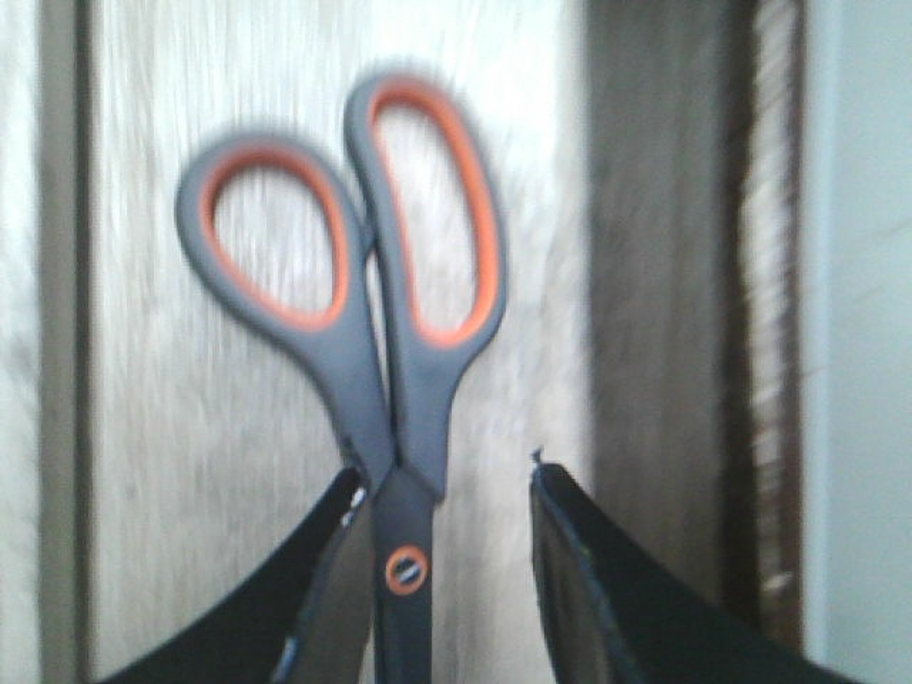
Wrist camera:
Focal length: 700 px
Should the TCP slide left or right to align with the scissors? Left.
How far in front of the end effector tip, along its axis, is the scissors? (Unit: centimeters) 5.9 centimeters.
